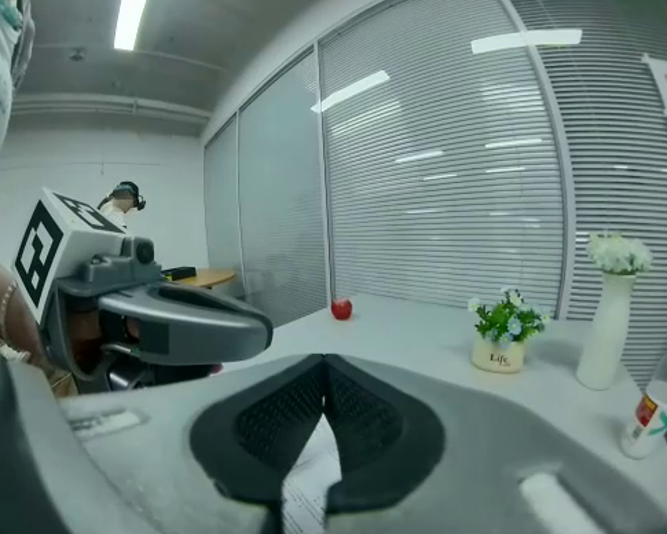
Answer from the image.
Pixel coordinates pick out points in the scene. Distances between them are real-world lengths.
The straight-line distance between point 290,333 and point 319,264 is 66.1 centimeters.
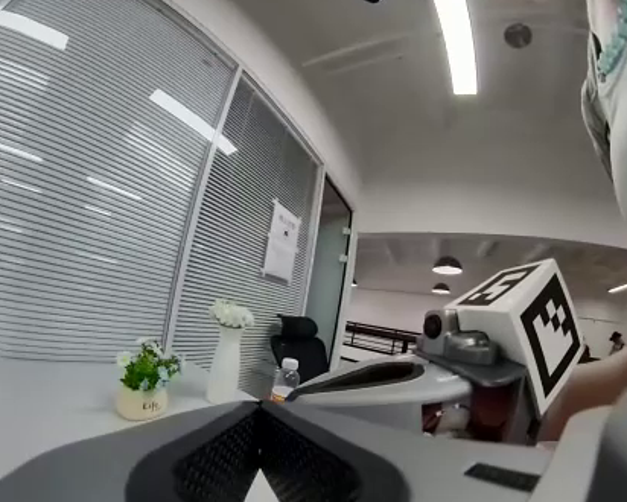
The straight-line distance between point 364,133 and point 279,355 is 317.9 centimeters.
